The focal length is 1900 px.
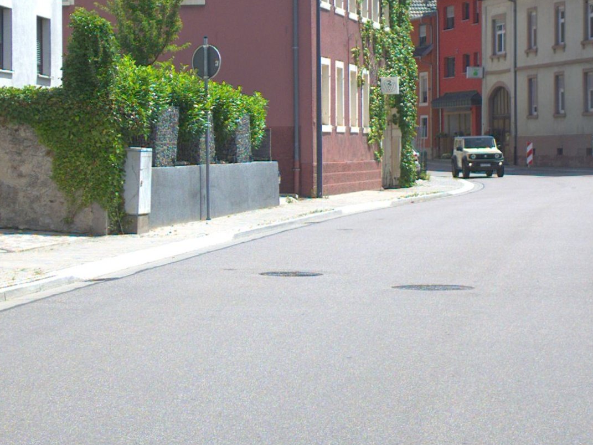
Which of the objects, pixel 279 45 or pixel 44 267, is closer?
pixel 44 267

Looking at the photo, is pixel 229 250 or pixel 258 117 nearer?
pixel 229 250

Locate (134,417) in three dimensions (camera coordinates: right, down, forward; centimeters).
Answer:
(-88, 105, 1026)

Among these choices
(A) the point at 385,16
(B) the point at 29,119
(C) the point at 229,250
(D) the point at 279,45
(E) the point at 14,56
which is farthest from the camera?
(A) the point at 385,16

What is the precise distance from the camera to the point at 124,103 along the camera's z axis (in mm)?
27674

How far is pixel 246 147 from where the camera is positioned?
38.2 meters

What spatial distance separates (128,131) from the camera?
90.9 feet

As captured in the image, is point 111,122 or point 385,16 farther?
point 385,16

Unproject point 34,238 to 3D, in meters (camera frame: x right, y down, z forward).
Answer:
(-3.52, 0.21, 25.40)

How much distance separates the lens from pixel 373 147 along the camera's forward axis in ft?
173

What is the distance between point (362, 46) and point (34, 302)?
35.2m

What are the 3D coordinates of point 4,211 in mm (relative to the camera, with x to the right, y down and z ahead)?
(-4270, -148, 27602)

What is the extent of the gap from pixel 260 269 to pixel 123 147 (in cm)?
706

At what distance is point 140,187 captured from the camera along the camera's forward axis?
28241 mm

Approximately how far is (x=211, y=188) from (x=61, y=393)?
22.0 metres

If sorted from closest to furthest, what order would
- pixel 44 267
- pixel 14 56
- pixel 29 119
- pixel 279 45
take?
pixel 44 267, pixel 29 119, pixel 14 56, pixel 279 45

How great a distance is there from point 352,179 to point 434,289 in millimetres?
30891

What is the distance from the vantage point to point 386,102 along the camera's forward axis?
54975 millimetres

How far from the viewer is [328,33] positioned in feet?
153

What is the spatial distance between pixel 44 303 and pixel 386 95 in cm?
3906

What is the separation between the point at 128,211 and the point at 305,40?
63.8 ft

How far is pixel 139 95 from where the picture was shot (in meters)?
27.9

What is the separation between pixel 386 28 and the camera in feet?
180
